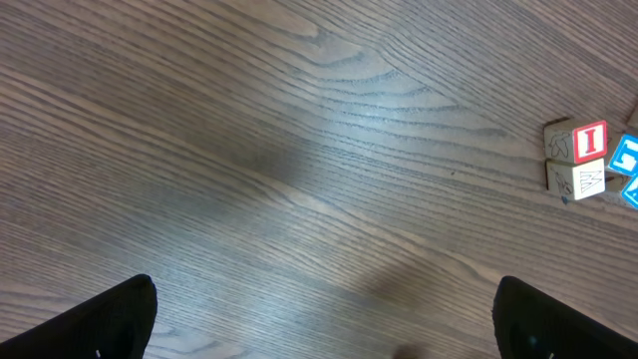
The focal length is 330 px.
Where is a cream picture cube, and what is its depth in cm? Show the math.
Pixel: (574, 179)
Edge pixels: (575, 165), (576, 200)
Apparent size = sqrt((576 - 575)^2 + (200 - 165)^2) = 35 px
Physical size: about 3.1 cm
Depth = focal length * physical size / apparent size = 330 * 3.1 / 35 = 29.2 cm
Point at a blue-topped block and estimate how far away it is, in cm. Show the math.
Pixel: (621, 168)
Edge pixels: (623, 137), (623, 174)
Apparent size = 174 - 137 = 37 px
Physical size: about 3.2 cm
Depth = focal length * physical size / apparent size = 330 * 3.2 / 37 = 28.5 cm
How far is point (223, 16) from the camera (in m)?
0.24
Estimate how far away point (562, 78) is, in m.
0.28
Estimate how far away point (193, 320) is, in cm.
28.8
